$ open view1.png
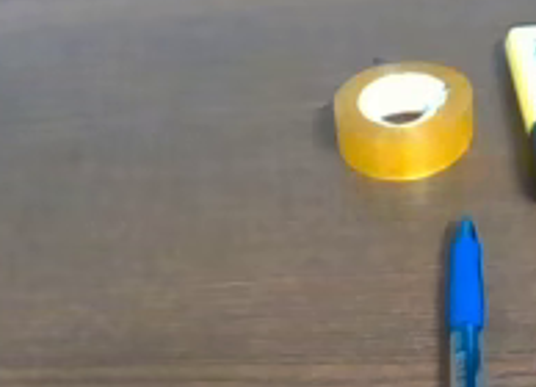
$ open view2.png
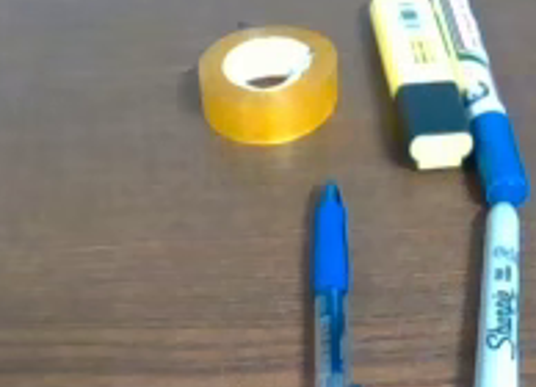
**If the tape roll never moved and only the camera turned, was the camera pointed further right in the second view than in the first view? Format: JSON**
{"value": "yes"}

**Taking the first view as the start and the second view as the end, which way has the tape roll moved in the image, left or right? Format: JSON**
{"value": "left"}

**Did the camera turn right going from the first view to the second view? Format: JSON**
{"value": "yes"}

